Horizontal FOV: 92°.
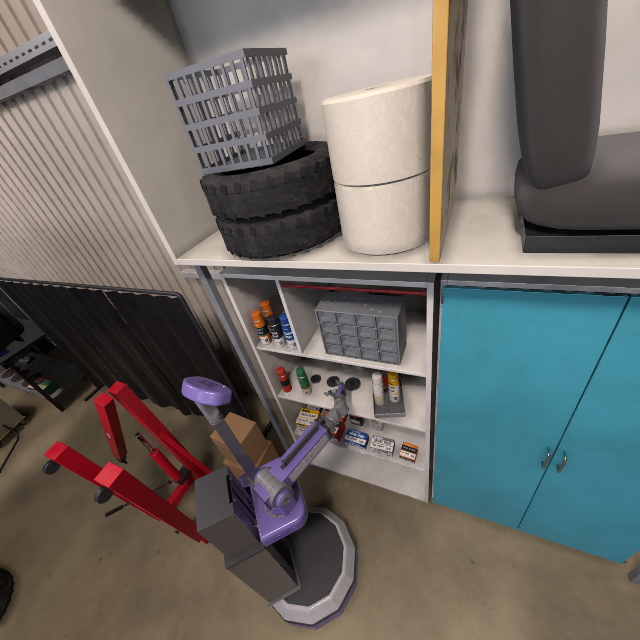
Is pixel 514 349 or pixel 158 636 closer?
pixel 514 349

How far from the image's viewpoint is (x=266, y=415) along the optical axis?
3.133 meters

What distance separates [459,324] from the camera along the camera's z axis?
1.187m

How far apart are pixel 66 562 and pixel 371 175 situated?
11.389 feet

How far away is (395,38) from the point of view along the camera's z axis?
3.389 feet

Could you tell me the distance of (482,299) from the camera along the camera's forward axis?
1086 mm

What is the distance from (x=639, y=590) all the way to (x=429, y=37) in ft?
9.377

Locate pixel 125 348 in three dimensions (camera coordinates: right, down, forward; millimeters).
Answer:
(-1778, 261, 2837)

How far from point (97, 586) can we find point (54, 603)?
30.1 centimetres

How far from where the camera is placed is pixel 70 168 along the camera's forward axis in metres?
2.263

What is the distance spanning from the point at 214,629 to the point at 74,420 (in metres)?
2.891

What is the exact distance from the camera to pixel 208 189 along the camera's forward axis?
1.076 m

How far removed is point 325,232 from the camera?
1.147 meters

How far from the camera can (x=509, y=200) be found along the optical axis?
45.53 inches

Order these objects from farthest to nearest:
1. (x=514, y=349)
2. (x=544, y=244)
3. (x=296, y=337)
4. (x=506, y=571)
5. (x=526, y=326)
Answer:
(x=506, y=571), (x=296, y=337), (x=514, y=349), (x=526, y=326), (x=544, y=244)

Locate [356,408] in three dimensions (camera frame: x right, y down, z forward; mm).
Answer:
(225, 546, 1916)

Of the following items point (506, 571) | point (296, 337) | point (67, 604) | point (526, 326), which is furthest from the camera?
point (67, 604)

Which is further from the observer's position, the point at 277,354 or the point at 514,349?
the point at 277,354

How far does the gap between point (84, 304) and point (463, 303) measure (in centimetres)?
285.7

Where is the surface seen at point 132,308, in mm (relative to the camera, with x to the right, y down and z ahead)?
(-1367, -84, 2263)

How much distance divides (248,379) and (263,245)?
237.4cm

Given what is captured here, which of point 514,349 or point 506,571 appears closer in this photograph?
point 514,349

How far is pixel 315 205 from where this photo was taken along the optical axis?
3.613ft
